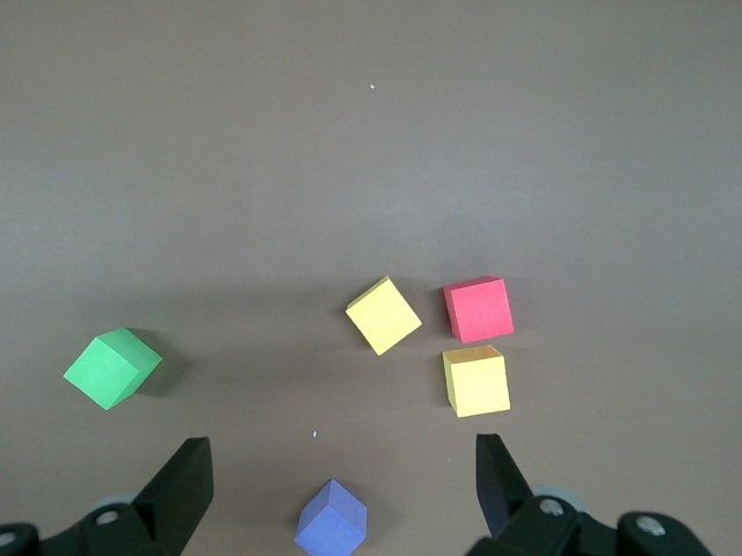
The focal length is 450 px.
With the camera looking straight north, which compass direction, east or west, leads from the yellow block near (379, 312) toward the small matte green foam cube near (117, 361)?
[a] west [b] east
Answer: [a] west
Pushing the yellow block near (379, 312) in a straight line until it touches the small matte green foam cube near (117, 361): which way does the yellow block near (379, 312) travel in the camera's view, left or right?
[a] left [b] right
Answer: [a] left
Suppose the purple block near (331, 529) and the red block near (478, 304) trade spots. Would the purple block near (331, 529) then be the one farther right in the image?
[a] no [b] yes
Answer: [b] yes
